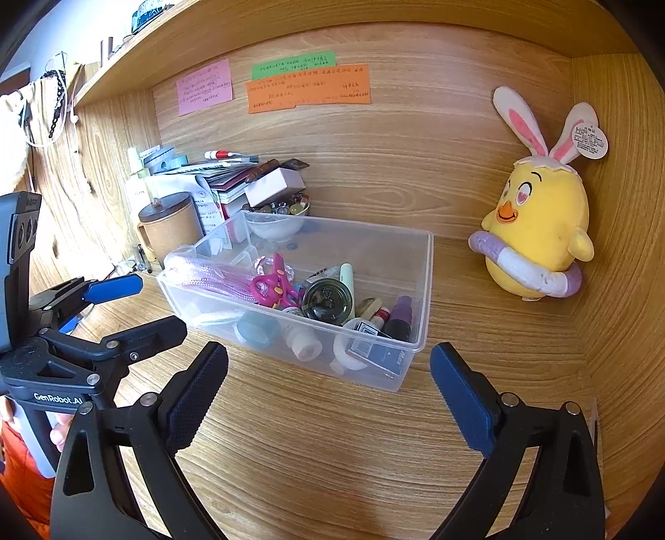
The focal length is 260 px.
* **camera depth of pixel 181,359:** 23.5 cm
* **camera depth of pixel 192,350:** 24.7 cm
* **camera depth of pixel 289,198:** 39.0 cm
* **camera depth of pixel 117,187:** 36.9 cm
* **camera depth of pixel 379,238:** 29.1 cm
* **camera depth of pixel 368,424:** 17.9 cm
